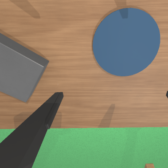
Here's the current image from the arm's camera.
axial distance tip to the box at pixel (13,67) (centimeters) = 6.3
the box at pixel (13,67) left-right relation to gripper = left
